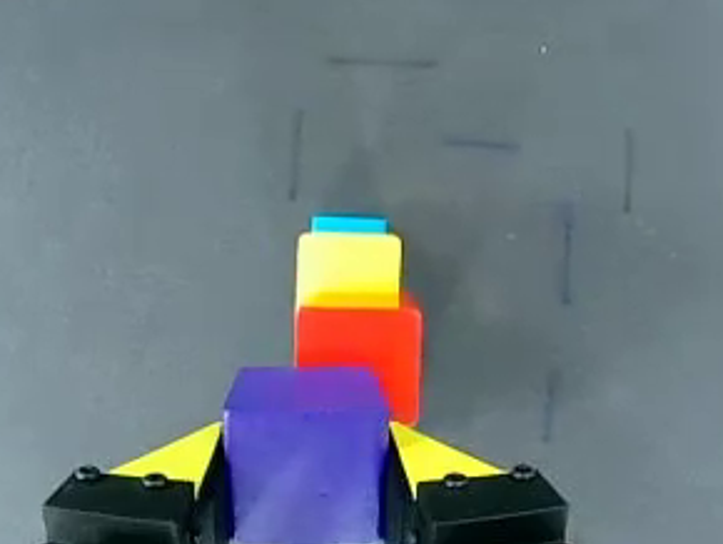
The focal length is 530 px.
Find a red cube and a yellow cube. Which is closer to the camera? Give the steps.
Red cube: pixel (372, 338), depth ≈ 12.4 cm
Yellow cube: pixel (345, 268), depth ≈ 15.0 cm
Depths: 12.4 < 15.0
Answer: red cube
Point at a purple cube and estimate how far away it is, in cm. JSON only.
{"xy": [305, 430], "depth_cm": 9.3}
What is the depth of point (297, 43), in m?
0.241
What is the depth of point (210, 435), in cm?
9.9
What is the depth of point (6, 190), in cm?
26.2
